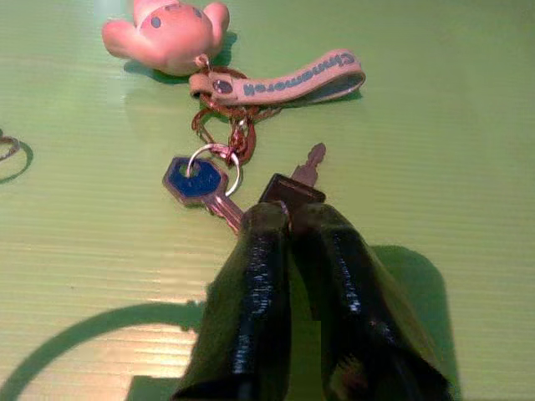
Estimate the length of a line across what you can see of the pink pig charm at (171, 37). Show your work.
True size ≈ 4.8 cm
Edge pixels: (102, 35), (222, 40)
Apparent size = √((222 - 102)² + (40 - 35)²) = 120 px
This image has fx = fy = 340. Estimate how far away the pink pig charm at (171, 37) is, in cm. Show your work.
Distance from the camera = focal length · true size / apparent size = 340 · 4.8 / 120 = 13.6 cm
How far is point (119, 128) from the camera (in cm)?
13.5
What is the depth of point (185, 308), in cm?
10.3
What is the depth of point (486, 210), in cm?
12.6
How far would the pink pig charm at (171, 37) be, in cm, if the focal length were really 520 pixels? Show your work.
Distance from the camera = focal length · true size / apparent size = 520 · 4.8 / 120 = 20.8 cm
